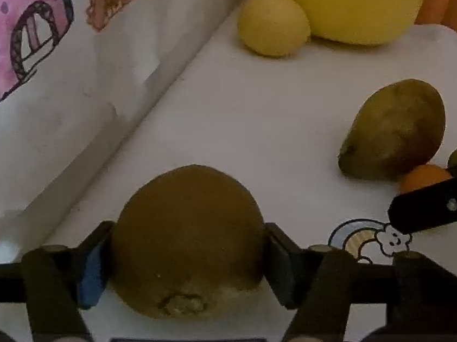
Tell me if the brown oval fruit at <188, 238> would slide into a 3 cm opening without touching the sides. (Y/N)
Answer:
N
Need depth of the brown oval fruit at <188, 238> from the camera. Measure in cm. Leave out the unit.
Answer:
11.9
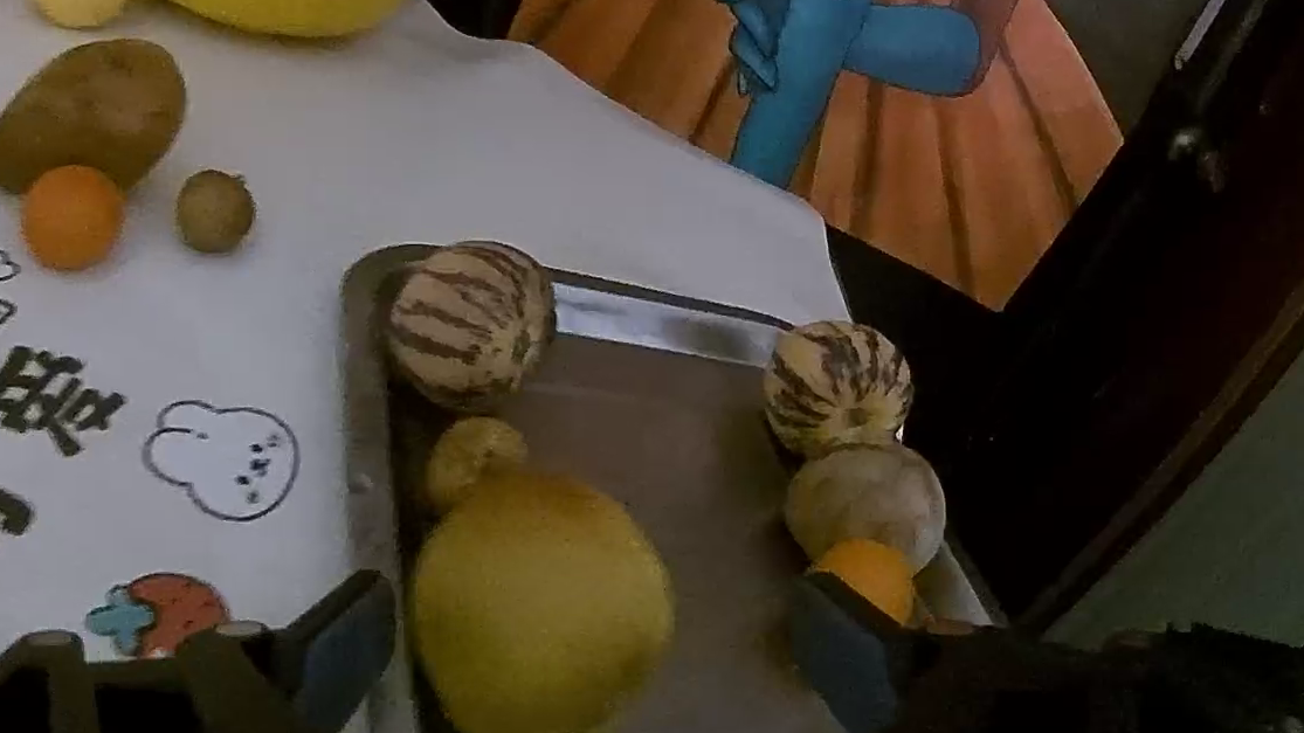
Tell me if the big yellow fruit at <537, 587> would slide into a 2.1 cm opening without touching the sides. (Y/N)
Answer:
N
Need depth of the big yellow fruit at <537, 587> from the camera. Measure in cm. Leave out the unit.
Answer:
15.8
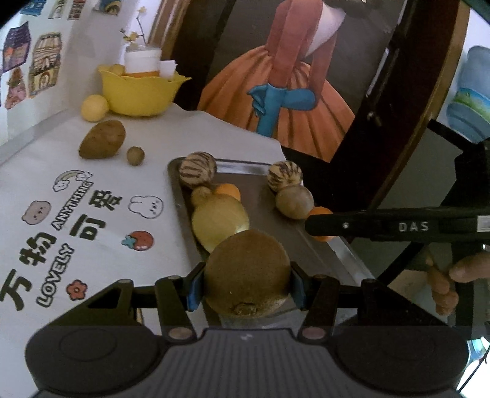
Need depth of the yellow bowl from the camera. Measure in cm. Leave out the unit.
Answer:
36.6
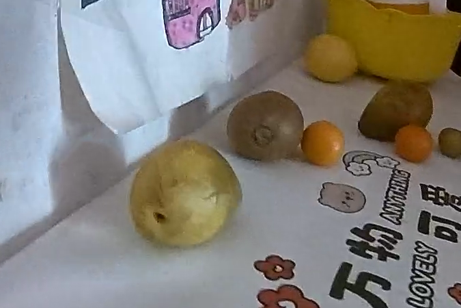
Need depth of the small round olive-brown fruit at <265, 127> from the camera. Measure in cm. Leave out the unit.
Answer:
34.6
